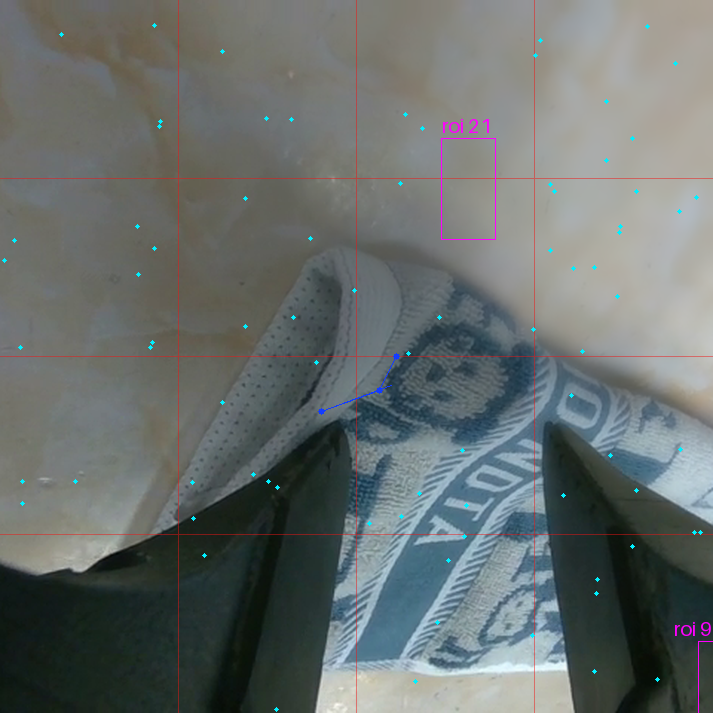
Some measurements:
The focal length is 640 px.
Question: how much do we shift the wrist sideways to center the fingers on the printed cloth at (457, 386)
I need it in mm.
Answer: Right by 3 millimeters

